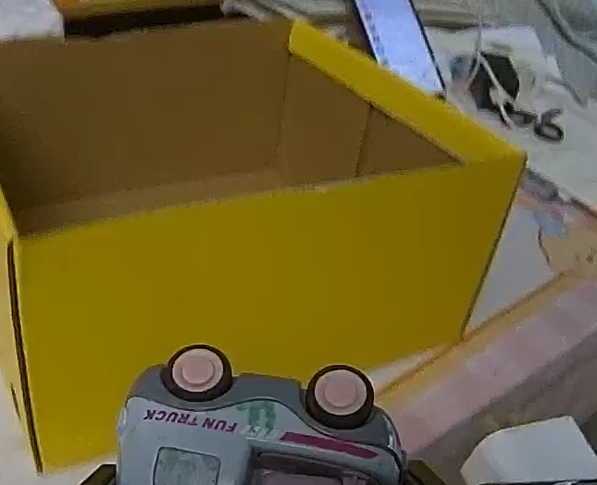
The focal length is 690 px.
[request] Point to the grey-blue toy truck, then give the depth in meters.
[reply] (255, 459), 0.121 metres
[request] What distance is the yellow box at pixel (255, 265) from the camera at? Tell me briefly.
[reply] About 0.265 metres from the camera.
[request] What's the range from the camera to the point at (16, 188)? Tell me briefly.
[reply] Around 0.416 metres.
